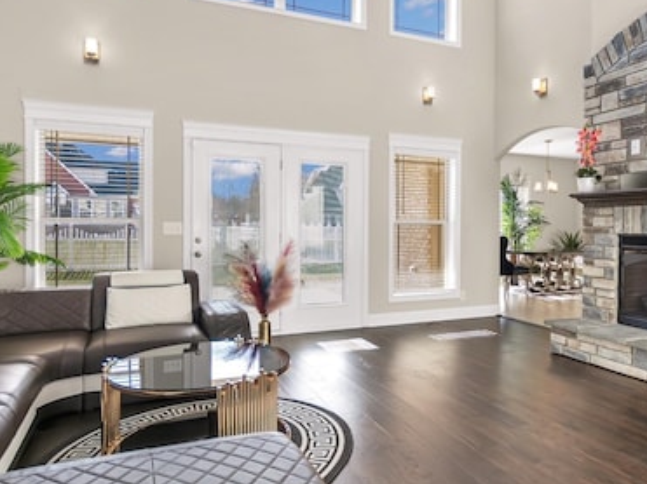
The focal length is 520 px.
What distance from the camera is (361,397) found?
3.66m

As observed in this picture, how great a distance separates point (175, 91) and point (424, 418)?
13.1ft

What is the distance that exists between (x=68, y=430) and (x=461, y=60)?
5761mm

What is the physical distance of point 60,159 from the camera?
509 cm

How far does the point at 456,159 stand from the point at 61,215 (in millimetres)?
4448

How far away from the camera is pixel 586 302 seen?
4850 millimetres

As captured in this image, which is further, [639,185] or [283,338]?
[283,338]

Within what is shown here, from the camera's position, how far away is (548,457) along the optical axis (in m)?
2.63

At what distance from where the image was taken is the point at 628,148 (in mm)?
4457

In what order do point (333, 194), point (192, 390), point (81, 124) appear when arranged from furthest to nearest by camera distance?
point (333, 194)
point (81, 124)
point (192, 390)

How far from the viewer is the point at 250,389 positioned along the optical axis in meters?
2.69

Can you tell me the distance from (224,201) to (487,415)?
3.51 metres

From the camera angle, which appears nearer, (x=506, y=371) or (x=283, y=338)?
(x=506, y=371)

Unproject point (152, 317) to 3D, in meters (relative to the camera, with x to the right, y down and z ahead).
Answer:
(-1.33, 0.60, 4.28)

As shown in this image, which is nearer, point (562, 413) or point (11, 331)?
point (562, 413)

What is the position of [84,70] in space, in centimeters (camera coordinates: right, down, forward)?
(-221, -162, 509)

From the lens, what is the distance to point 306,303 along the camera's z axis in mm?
5905

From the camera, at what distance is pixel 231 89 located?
5539 millimetres

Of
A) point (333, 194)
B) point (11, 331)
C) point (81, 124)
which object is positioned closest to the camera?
point (11, 331)

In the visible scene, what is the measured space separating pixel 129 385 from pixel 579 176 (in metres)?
4.21

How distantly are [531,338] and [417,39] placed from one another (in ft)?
12.5

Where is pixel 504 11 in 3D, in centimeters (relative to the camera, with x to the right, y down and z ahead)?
(236, -299, 642)

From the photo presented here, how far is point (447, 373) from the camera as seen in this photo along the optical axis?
4.20 m
